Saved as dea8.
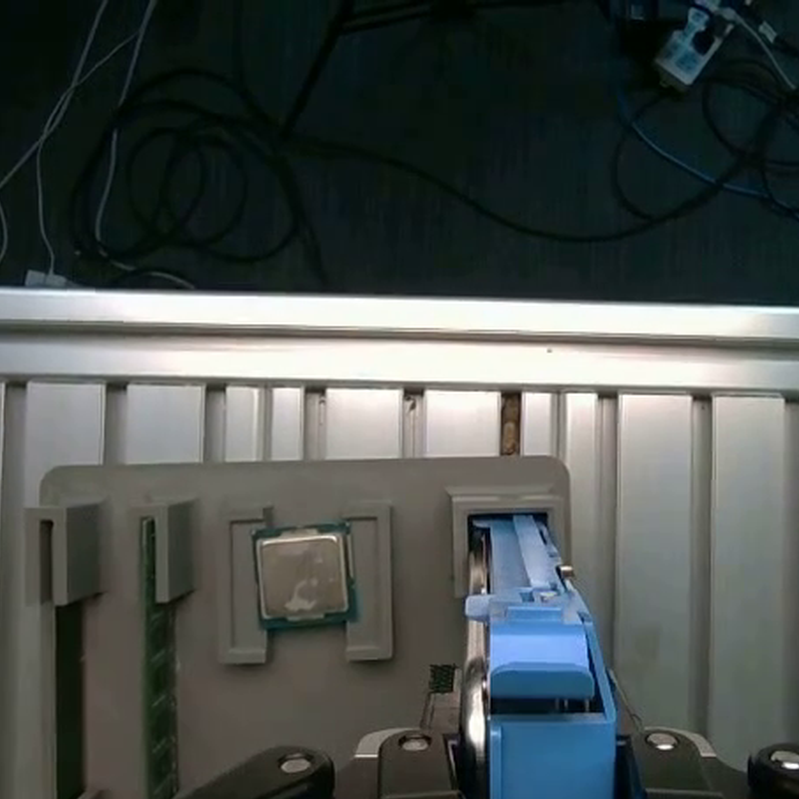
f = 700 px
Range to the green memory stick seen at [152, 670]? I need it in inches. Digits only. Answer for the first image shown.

9.9

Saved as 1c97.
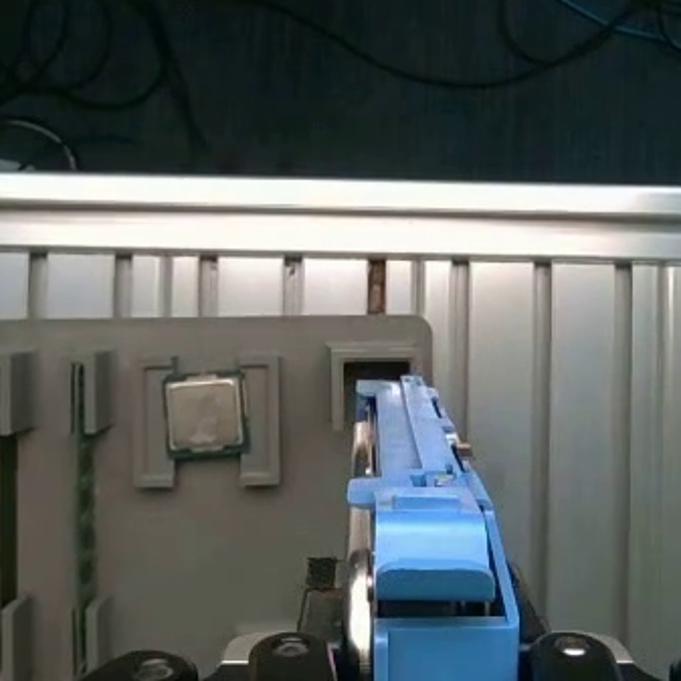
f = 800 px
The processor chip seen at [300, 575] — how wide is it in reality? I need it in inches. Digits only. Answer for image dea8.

1.4

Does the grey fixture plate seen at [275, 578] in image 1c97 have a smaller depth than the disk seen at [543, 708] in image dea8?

No.

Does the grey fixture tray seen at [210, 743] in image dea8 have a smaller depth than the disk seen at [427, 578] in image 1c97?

No.

